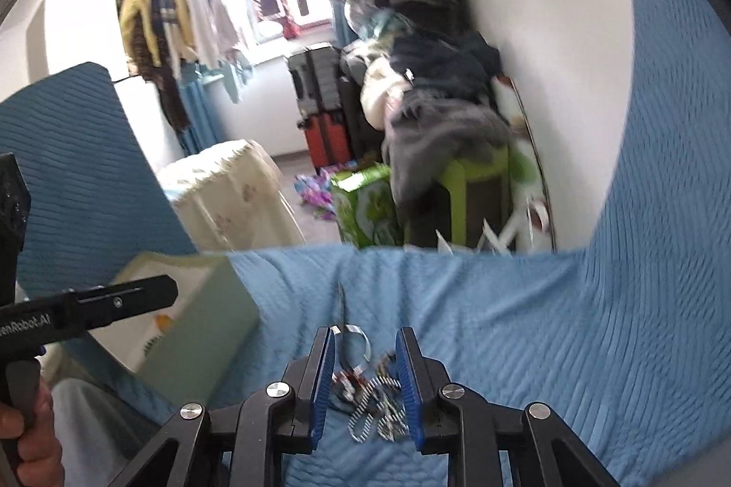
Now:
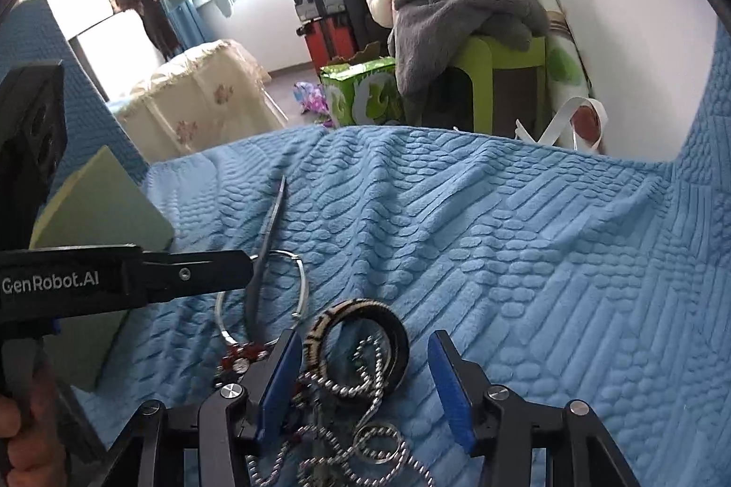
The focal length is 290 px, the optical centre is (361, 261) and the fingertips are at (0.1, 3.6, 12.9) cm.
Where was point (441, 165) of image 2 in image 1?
[432, 278]
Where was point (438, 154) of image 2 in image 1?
[430, 271]
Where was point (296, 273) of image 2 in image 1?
[363, 340]
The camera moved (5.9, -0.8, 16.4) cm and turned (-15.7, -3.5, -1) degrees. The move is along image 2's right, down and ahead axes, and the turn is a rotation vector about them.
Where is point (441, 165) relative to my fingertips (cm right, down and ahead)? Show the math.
Match in image 1: (432, 278)
Lens distortion: too large to triangulate
Depth ≈ 20.2 cm
Right of the camera ≈ 6.0 cm
Down from the camera ≈ -7.2 cm
Offset = (right, down, depth) − fingertips = (6.0, -7.2, 20.2) − (0.1, 3.6, 12.9) = (5.9, -10.8, 7.3) cm
Is that point where the fingertips would close? no
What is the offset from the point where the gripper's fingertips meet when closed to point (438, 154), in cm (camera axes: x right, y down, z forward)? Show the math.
Match in image 1: (430, 271)
Lens distortion: too large to triangulate
Depth ≈ 21.2 cm
Right of the camera ≈ 6.1 cm
Down from the camera ≈ -8.4 cm
Offset = (right, down, depth) − fingertips = (6.1, -8.4, 21.2) − (0.1, 3.6, 12.9) = (6.0, -12.0, 8.3) cm
Is that point where the fingertips would close? no
